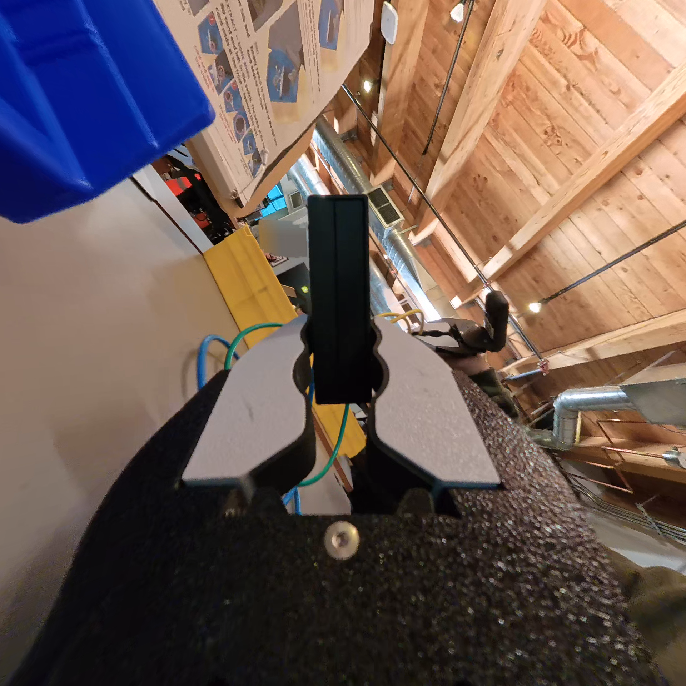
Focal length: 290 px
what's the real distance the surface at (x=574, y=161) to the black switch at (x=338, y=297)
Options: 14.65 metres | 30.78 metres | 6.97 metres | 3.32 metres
3.32 metres

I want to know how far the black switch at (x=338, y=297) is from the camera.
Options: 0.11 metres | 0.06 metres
0.11 metres

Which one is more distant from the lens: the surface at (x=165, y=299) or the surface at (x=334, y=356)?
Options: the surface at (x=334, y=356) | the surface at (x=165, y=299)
the surface at (x=165, y=299)

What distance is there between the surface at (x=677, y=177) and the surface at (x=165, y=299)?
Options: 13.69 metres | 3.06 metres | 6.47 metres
3.06 metres

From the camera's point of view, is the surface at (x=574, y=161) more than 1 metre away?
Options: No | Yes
Yes

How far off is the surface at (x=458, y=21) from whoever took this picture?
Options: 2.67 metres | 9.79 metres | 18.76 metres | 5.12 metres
2.67 metres

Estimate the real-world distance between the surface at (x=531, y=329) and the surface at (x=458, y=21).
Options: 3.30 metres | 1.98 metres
3.30 metres

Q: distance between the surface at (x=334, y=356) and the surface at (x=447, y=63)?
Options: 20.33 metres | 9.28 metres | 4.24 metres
4.24 metres

